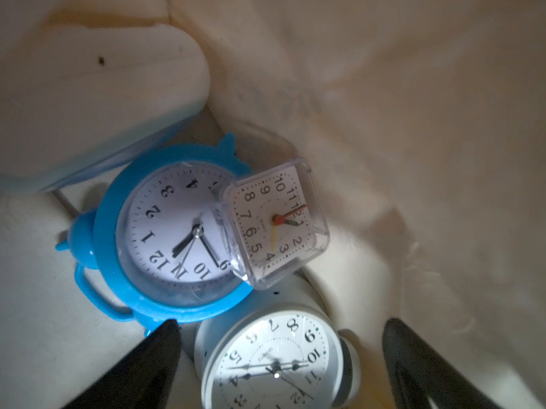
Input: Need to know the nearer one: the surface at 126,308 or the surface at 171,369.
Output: The surface at 171,369 sits closer.
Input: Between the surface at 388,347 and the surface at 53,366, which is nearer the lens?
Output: the surface at 388,347
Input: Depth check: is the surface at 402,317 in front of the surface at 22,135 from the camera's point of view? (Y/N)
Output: N
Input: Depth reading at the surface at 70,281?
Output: The depth is 0.169 m.
